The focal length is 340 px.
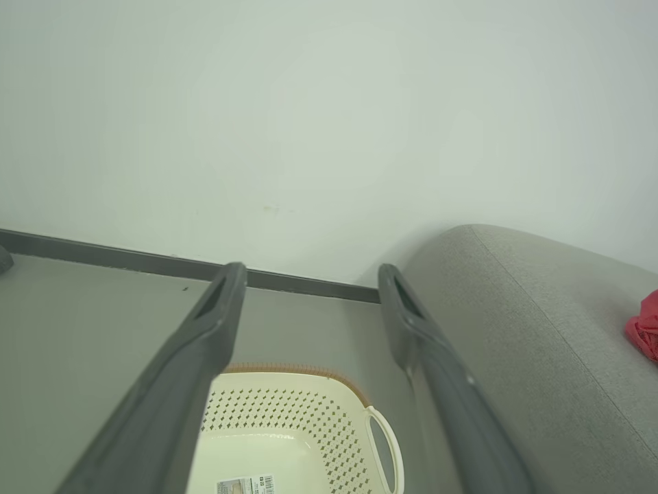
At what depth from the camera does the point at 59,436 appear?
40.0 centimetres

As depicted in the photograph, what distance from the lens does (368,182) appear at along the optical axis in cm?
63.6

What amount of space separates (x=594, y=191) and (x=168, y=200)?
89.2cm

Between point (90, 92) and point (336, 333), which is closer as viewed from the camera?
point (90, 92)

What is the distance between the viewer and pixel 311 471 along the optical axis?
0.500 m

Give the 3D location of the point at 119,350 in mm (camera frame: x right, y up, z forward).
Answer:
(-349, -173, 522)

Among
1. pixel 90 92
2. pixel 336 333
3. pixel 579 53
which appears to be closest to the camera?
pixel 90 92

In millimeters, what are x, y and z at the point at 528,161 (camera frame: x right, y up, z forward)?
(392, 167, 668)

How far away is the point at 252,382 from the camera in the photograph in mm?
449

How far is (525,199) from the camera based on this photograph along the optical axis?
0.732m

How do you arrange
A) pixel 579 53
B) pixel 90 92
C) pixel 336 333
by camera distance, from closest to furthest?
pixel 90 92 → pixel 579 53 → pixel 336 333

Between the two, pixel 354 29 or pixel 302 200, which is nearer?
pixel 354 29

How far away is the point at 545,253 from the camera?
0.630 meters

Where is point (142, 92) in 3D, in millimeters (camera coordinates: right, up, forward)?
(-266, 222, 463)

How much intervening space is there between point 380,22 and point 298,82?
0.454 feet

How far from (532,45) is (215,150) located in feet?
1.716

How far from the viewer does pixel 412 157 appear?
2.028 ft

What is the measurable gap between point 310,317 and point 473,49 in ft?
1.896

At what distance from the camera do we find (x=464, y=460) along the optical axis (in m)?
0.061

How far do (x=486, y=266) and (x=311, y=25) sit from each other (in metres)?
0.467

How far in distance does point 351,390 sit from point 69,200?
566mm

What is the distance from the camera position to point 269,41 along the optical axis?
457 millimetres

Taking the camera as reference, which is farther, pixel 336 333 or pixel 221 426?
pixel 336 333
